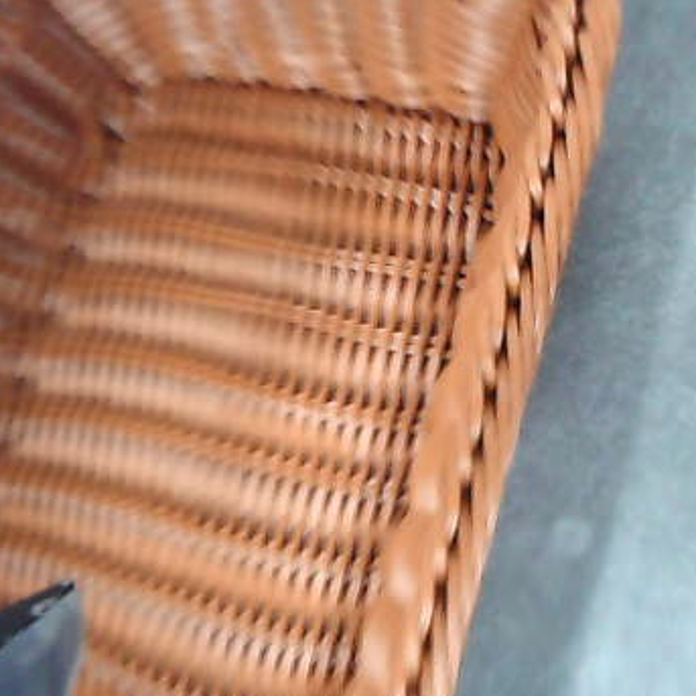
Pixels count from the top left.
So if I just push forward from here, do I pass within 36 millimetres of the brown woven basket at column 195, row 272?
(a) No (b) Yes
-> a
